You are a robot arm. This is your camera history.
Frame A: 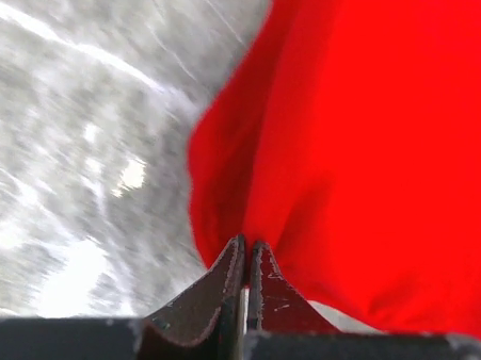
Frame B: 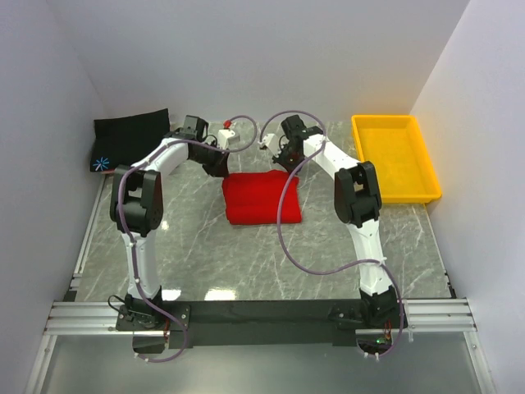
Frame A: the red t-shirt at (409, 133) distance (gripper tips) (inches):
4.4
